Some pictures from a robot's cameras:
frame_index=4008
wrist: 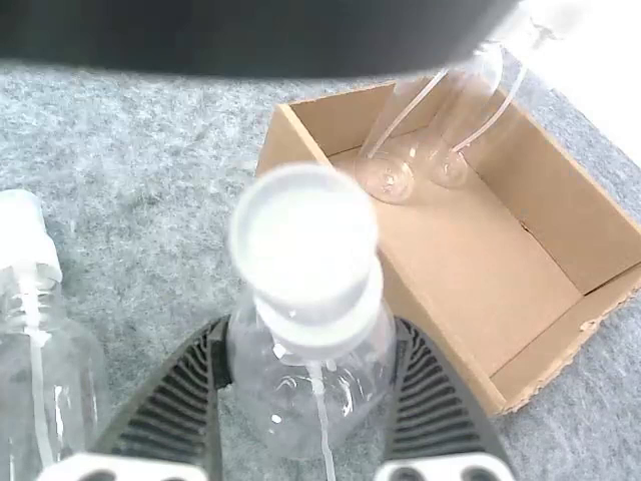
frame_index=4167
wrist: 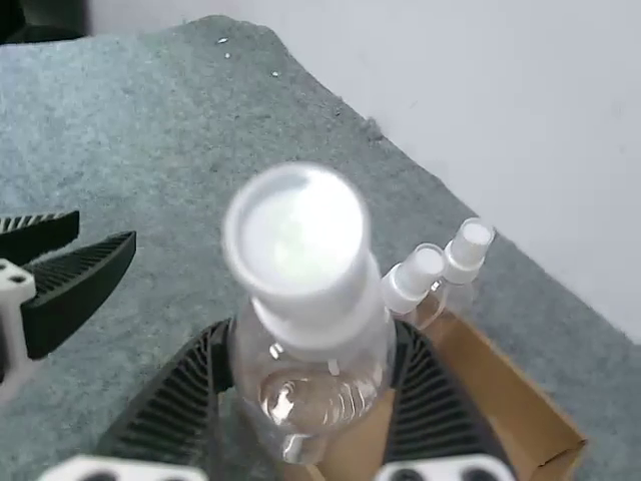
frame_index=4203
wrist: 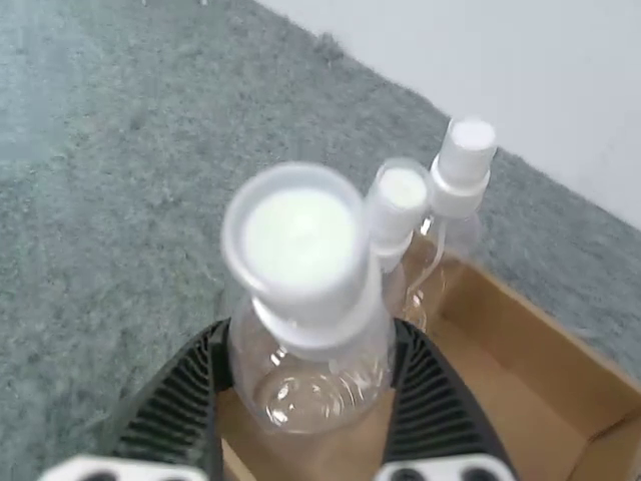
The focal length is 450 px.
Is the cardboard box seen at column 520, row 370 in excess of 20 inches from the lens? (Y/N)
N
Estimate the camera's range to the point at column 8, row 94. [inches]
14 inches
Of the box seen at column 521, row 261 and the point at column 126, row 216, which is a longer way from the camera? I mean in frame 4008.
the box seen at column 521, row 261
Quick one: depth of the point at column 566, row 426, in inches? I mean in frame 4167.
11 inches
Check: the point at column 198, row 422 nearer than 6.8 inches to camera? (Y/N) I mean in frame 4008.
Y
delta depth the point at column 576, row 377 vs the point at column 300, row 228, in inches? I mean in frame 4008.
7 inches
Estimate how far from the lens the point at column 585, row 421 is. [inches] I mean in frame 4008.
9 inches
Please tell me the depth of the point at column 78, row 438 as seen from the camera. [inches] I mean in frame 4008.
6 inches
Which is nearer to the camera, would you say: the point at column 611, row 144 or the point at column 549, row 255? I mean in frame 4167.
the point at column 611, row 144
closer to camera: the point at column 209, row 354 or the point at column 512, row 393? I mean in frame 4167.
the point at column 209, row 354
